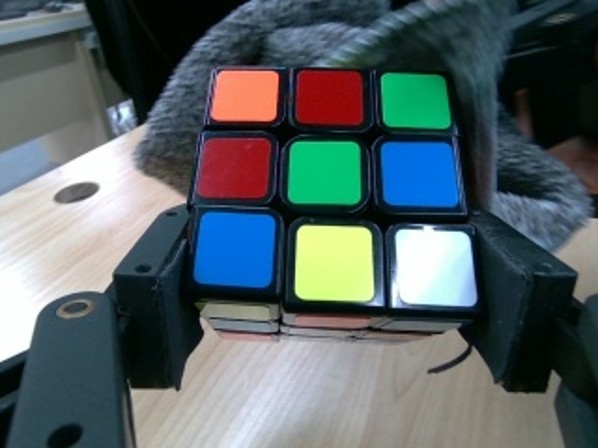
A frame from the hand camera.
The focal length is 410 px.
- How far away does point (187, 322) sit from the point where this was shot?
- 9 cm
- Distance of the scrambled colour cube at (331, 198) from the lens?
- 9 cm
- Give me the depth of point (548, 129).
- 17 cm
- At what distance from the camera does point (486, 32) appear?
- 11 cm
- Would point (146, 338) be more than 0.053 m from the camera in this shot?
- yes
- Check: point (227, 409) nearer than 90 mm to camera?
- no
